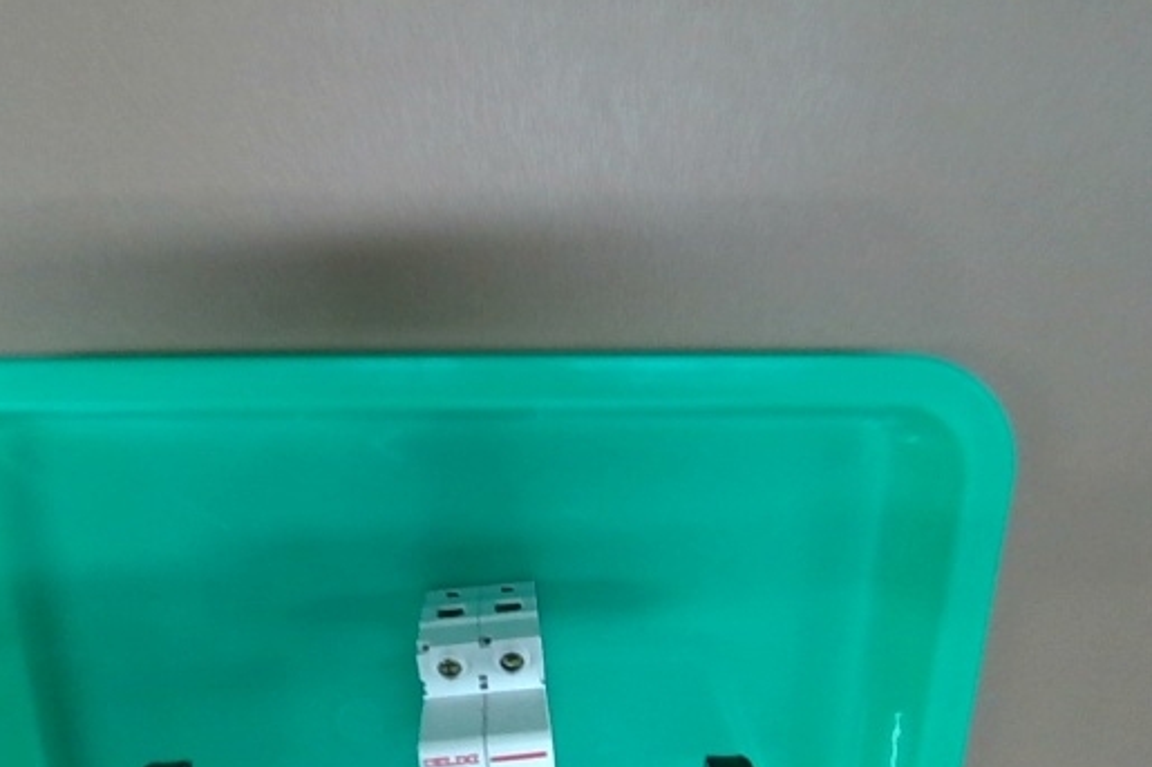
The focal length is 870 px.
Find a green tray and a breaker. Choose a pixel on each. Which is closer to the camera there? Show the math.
Green tray: pixel (10, 589), depth ≈ 28.2 cm
Breaker: pixel (490, 734), depth ≈ 23.3 cm
Compare the depths: 23.3 < 28.2
Answer: breaker
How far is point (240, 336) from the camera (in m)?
0.261
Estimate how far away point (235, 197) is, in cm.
24.9
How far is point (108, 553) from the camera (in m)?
0.281
